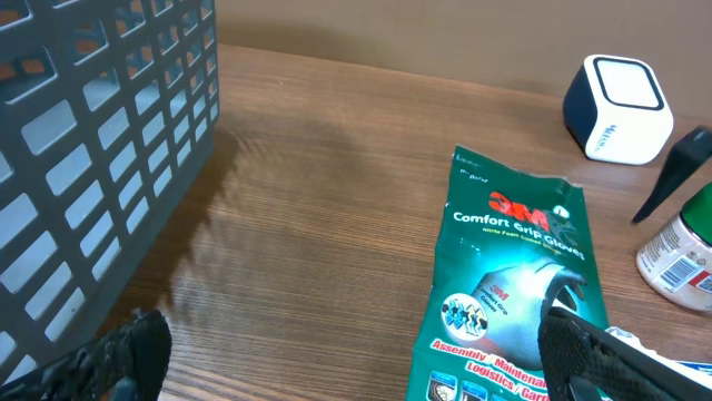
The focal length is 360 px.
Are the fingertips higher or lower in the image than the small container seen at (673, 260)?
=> In the image, the fingertips appear lower than the small container seen at (673, 260).
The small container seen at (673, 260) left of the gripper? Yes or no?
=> no
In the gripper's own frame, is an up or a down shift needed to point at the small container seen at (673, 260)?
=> The gripper should go down.
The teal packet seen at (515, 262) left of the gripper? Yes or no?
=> no
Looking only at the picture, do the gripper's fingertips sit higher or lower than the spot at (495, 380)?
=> In the picture, the gripper's fingertips appear higher than the spot at (495, 380).
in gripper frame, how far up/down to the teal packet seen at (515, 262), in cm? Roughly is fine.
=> Shift 9 cm down.
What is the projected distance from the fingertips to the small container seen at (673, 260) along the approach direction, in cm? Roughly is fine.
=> 16 cm ahead.
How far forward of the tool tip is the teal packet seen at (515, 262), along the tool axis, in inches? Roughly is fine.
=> About 6 in.
